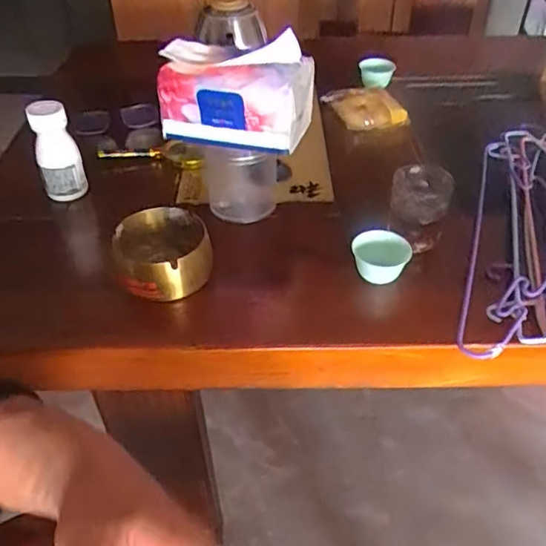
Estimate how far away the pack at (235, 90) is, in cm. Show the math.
Endpoints: (156, 88), (314, 88)
Physical size ≈ 16.5 cm
Size in pixels = 314 - 156 = 158 px
Focal length ≈ 550 px
Depth = focal length · physical size / size in pixels = 550 · 16.5 / 158 = 57.4 cm
